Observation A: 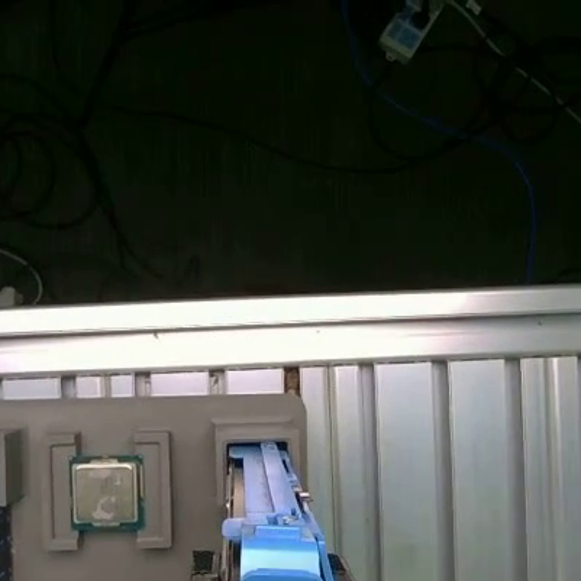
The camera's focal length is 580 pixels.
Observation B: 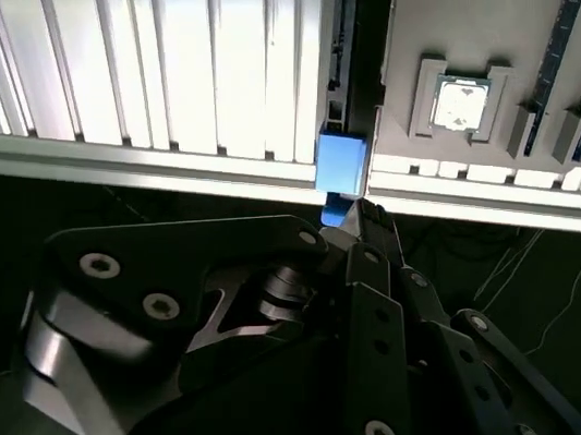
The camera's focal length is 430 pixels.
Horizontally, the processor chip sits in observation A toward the left.
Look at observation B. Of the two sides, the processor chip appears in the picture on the right.
